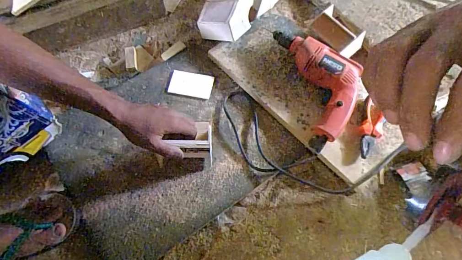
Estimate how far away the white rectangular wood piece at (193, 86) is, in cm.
69.9
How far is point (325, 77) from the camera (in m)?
0.638
